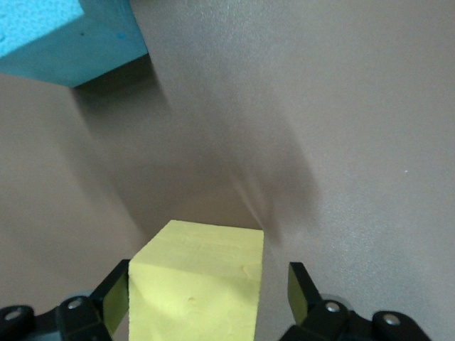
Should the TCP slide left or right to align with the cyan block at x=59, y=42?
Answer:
left
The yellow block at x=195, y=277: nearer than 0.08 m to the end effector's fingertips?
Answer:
yes
